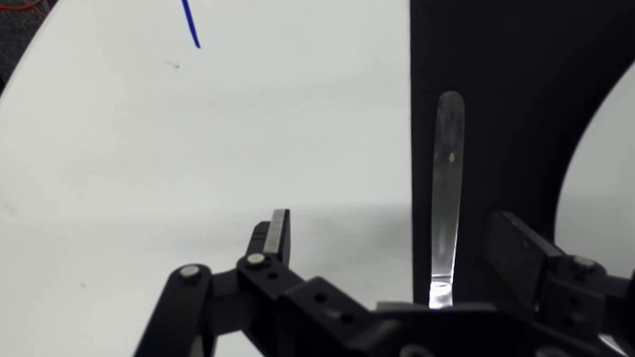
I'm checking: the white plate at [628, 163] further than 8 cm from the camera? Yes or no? yes
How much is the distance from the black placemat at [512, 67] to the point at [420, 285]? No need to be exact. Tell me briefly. Around 14 cm, point to point.
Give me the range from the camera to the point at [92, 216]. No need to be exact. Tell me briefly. About 23 cm.
